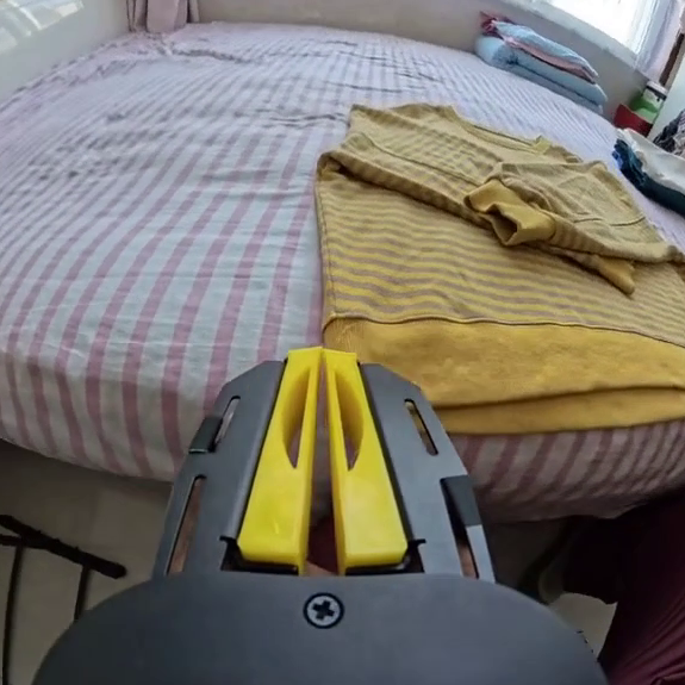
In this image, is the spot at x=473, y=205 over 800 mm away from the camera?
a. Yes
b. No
b
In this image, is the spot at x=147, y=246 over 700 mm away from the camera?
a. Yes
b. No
b
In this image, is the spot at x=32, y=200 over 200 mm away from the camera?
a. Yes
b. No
a
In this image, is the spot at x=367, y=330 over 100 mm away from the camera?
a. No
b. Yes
b
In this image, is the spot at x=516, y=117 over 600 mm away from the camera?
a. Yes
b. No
a
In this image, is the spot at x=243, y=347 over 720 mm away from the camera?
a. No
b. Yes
a
